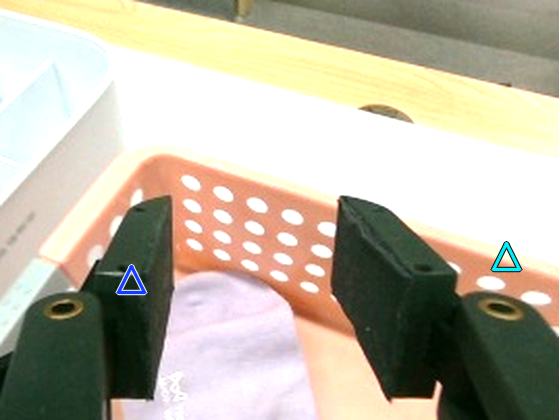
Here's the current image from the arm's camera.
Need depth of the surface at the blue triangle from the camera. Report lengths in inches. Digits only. 2.7
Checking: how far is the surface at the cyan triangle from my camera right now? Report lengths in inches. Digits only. 6.5
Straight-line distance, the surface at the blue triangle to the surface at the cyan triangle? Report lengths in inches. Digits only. 5.4
